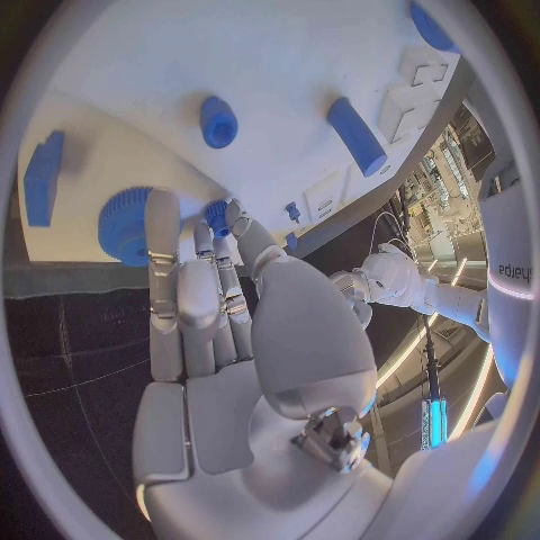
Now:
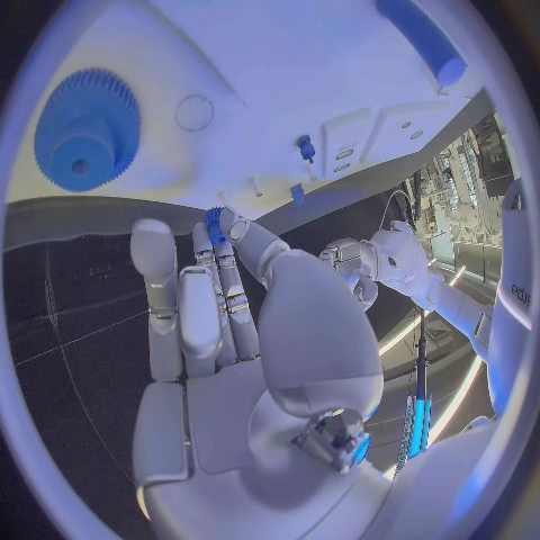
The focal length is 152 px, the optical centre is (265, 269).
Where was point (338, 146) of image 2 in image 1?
[318, 202]
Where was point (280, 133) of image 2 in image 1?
[272, 206]
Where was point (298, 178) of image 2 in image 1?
[290, 228]
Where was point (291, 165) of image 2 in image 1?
[283, 223]
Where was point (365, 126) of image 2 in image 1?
[337, 182]
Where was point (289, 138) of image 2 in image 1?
[279, 206]
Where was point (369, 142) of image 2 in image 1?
[344, 189]
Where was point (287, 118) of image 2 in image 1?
[276, 196]
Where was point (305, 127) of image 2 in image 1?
[290, 197]
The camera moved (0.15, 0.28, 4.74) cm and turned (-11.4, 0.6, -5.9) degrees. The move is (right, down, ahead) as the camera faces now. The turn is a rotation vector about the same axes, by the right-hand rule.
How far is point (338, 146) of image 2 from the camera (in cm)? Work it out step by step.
Same point in image 1: (318, 202)
Lens distortion: too large to triangulate
Depth ≈ 13.8 cm
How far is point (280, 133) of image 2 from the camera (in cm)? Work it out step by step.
Same point in image 1: (272, 206)
Lens distortion: too large to triangulate
Depth ≈ 11.2 cm
